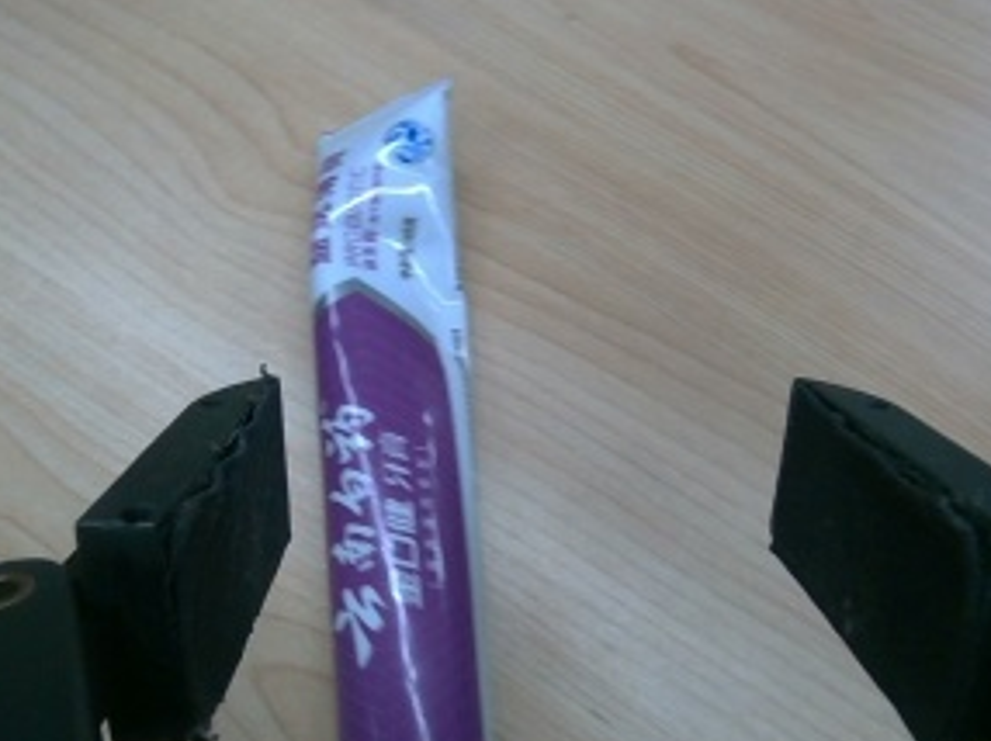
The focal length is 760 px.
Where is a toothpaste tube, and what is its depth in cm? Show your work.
Pixel: (382, 261)
Endpoints: (324, 445), (470, 437)
Size in pixels = sqrt((470 - 324)^2 + (445 - 437)^2) = 146 px
Physical size: about 3.3 cm
Depth = focal length * physical size / size in pixels = 760 * 3.3 / 146 = 17.2 cm
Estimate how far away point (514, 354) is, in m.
0.20
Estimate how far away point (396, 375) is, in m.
0.17
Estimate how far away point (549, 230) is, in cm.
21.7
